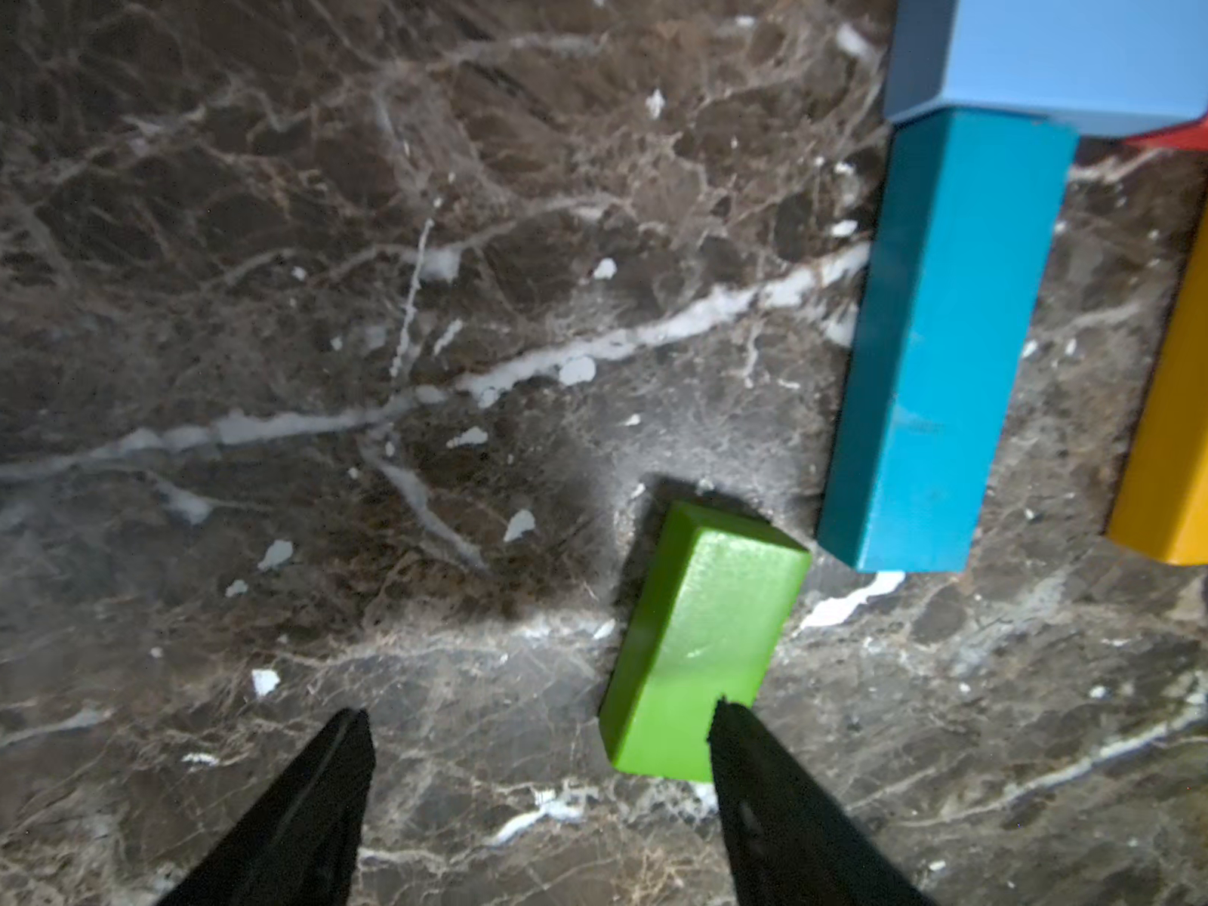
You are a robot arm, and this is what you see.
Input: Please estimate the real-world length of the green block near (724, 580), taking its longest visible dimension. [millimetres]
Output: 62
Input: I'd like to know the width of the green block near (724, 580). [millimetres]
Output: 32
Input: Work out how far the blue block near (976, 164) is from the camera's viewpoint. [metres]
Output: 0.098
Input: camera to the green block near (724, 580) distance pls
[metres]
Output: 0.112
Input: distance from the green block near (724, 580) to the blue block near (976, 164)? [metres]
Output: 0.091
